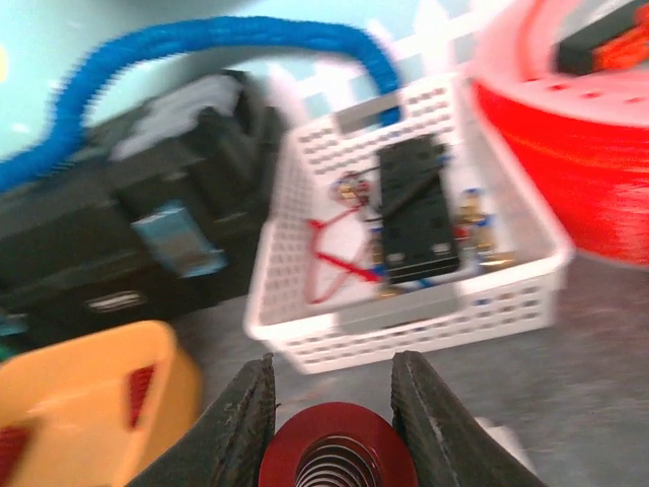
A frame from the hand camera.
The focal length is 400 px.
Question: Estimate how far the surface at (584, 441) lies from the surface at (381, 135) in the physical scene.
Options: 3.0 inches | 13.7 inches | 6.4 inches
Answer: 13.7 inches

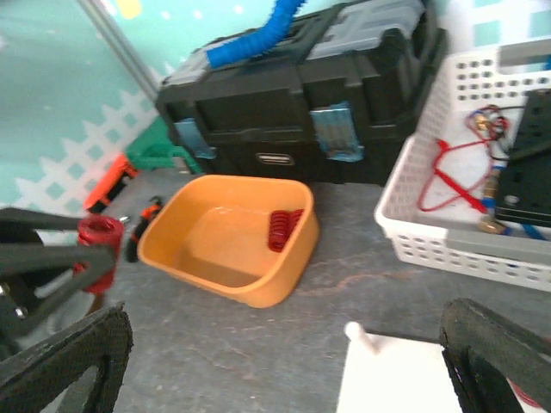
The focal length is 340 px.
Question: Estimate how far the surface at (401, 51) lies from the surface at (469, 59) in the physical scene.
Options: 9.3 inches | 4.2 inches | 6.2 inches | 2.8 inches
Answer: 6.2 inches

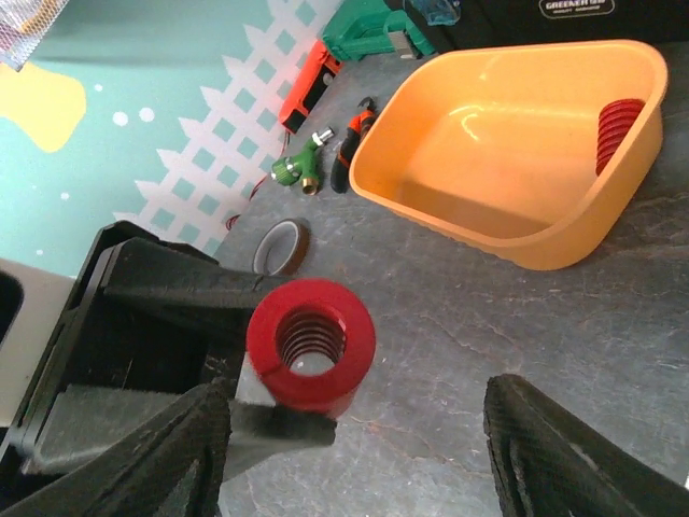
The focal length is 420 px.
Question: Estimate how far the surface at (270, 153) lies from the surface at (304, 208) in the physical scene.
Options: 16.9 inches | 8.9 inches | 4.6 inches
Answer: 8.9 inches

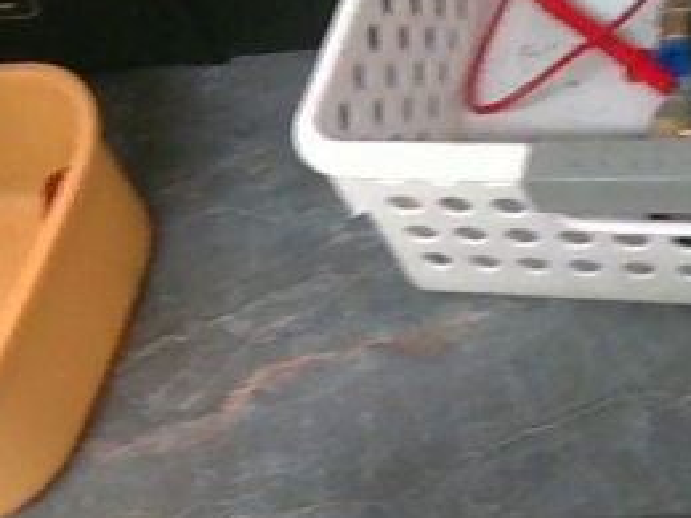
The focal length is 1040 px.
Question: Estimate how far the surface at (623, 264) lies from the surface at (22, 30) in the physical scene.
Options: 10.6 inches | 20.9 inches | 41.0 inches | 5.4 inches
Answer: 10.6 inches

